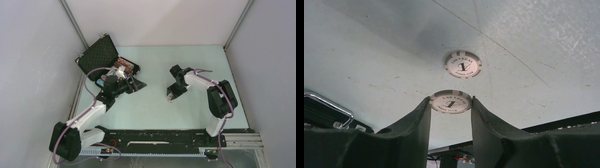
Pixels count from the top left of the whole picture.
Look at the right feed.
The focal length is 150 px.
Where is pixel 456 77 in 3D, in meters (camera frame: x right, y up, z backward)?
(0.004, 0.008, -0.180)

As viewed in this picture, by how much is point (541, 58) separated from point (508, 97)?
3.04 inches

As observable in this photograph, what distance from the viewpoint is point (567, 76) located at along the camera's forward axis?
159mm

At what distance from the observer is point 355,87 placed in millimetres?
237

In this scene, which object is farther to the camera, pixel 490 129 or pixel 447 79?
pixel 447 79

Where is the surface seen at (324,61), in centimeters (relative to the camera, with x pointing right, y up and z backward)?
(-16.6, 2.9, -19.3)

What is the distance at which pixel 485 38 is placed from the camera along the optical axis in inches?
5.27

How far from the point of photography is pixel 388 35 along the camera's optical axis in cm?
14.5

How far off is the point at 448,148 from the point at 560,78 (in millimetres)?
409

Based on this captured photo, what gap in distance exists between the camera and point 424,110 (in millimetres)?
107

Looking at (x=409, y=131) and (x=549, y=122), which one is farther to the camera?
(x=549, y=122)

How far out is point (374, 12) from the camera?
0.414ft

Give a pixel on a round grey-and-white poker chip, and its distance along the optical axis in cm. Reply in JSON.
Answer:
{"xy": [450, 101], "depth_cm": 13.4}

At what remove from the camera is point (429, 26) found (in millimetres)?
131

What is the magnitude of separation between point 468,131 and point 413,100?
0.154 m

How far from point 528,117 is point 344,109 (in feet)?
1.179

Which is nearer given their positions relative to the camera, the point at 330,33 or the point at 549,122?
the point at 330,33

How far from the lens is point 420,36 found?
0.141 metres
